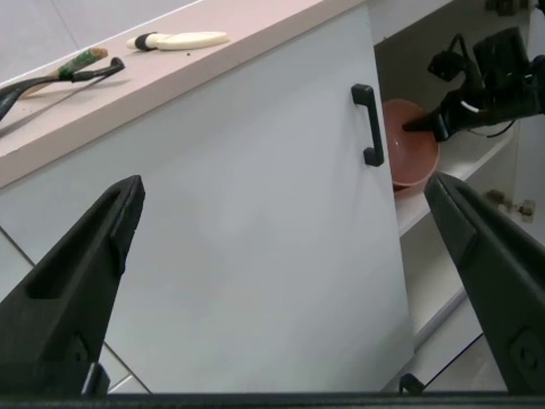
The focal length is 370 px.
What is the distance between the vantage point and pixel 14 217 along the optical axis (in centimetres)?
26.2

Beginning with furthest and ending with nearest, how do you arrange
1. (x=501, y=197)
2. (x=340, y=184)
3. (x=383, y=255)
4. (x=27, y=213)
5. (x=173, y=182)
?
1. (x=501, y=197)
2. (x=383, y=255)
3. (x=340, y=184)
4. (x=173, y=182)
5. (x=27, y=213)

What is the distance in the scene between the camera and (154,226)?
327mm

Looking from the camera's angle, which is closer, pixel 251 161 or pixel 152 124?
pixel 152 124

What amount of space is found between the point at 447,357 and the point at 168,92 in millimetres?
814

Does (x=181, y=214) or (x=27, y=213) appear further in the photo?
(x=181, y=214)

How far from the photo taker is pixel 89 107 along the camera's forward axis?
276 mm

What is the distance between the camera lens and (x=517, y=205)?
0.816m

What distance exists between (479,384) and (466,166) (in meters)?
0.439

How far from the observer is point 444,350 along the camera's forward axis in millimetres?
827

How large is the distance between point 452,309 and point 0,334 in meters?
0.964

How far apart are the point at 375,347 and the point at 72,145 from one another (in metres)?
0.553

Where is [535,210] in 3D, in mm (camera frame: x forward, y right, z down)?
(795, 547, 13)

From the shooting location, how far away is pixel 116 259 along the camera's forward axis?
105mm

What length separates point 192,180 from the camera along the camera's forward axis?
33.5cm

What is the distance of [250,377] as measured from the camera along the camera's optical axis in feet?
1.515

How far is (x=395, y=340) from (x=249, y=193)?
44.6 cm

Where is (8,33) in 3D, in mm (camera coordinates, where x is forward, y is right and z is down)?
(700, -500, -324)

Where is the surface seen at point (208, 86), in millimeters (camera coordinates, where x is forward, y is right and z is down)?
(315, -54, -99)

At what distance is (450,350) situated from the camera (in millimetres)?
825

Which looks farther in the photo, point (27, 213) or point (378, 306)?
point (378, 306)

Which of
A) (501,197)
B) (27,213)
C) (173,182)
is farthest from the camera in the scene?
(501,197)

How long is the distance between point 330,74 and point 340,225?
0.183 meters
